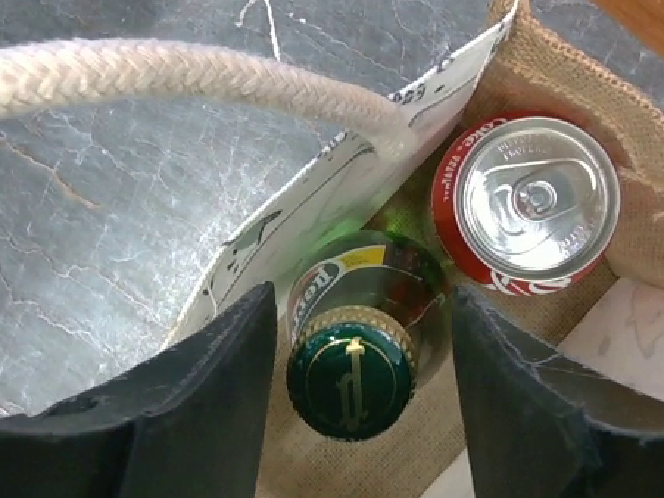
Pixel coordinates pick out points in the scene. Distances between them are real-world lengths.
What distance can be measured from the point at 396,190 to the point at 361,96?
165mm

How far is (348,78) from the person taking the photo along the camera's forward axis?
30.2cm

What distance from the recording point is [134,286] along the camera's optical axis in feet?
1.04

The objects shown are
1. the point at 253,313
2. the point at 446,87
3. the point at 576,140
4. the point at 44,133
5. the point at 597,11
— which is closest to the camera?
the point at 253,313

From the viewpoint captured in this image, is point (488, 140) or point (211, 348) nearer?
point (211, 348)

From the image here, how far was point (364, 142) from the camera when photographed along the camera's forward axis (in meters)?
0.16

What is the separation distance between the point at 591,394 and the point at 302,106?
7.4 centimetres

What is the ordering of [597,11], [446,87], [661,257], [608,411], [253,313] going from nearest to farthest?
1. [608,411]
2. [253,313]
3. [446,87]
4. [661,257]
5. [597,11]

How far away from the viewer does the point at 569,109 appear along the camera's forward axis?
173mm

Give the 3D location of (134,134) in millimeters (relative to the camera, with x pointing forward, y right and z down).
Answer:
(315, -106, -62)

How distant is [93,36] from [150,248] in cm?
12.0

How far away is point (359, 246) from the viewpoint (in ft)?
0.61

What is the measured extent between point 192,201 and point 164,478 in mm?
254

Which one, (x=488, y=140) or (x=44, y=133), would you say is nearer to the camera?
(x=488, y=140)

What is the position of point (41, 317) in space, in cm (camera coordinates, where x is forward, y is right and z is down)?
(32.2, -15.7, 3.7)

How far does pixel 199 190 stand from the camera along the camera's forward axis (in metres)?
0.31

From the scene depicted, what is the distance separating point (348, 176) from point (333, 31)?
154 mm

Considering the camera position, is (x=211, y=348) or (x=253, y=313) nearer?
(x=211, y=348)

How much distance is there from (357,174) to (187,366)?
104mm

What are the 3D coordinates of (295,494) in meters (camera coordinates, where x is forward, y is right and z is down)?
(0.300, -0.019, 0.127)

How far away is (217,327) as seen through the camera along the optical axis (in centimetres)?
11.4

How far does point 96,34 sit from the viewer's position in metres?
0.32

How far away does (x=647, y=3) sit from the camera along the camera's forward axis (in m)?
0.26
